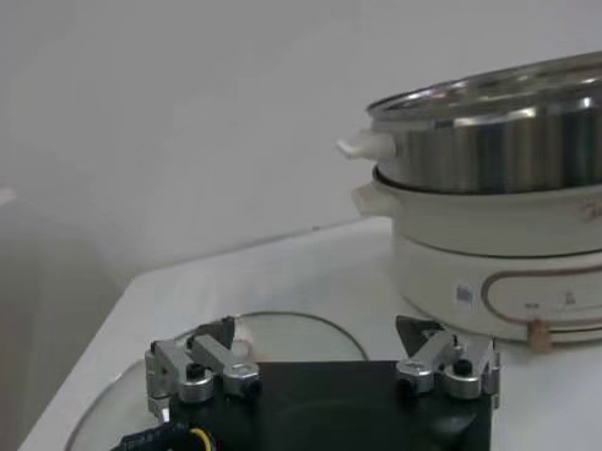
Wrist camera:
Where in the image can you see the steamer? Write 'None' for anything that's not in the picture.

(537,129)

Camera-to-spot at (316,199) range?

Approximately 0.738 meters.

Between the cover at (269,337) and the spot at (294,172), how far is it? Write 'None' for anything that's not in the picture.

I get 0.344 meters.

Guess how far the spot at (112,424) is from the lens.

About 0.365 meters from the camera.

